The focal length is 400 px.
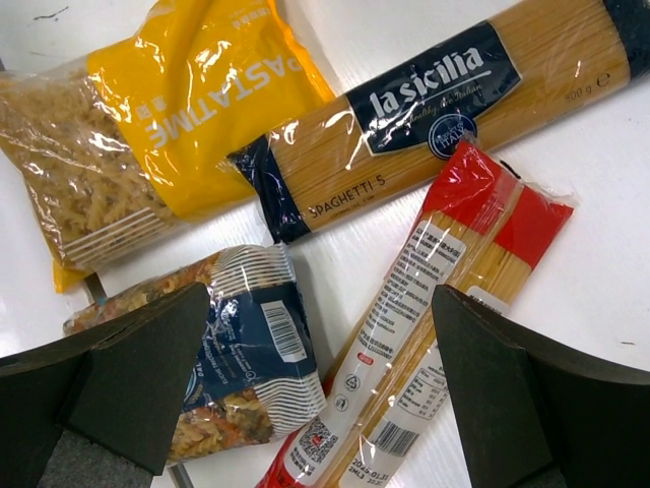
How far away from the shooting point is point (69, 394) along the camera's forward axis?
73 mm

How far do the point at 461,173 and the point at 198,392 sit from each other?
0.222m

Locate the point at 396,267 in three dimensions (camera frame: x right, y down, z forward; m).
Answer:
(0.040, 0.017, 0.259)

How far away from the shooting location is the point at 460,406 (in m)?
0.118

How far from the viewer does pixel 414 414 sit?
0.851ft

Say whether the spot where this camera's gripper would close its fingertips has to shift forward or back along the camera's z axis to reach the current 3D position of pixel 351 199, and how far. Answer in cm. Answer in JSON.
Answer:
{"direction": "forward", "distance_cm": 12.9}

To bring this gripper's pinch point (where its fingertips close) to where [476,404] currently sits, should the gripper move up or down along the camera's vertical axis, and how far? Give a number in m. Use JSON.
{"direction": "down", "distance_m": 0.024}

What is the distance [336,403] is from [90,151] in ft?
0.830

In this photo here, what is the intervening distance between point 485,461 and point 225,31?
0.293 metres

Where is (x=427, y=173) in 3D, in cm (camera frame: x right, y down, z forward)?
(6.4, -4.6, 27.3)

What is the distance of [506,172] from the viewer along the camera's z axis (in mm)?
245

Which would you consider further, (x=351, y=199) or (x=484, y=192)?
(x=351, y=199)

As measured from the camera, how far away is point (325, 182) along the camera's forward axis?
10.92 inches

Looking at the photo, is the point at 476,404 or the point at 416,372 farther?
the point at 416,372

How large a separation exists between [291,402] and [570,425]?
0.712ft

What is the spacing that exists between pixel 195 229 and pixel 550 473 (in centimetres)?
30.7

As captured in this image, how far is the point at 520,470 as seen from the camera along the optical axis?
3.17 inches

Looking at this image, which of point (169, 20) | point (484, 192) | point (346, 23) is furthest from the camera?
point (346, 23)

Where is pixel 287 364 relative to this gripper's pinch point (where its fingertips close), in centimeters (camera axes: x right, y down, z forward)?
(-2.3, 5.9, 10.2)

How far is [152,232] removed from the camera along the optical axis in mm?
316

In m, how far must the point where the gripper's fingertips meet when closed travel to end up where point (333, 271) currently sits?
0.153

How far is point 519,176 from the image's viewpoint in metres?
0.249

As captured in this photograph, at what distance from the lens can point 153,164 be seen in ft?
0.924

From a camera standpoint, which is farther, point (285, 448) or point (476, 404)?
point (285, 448)

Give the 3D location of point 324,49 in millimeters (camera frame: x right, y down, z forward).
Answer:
(-7, -148, 307)

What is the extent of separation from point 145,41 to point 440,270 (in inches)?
9.82

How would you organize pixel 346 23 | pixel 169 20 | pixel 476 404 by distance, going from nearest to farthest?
pixel 476 404
pixel 169 20
pixel 346 23
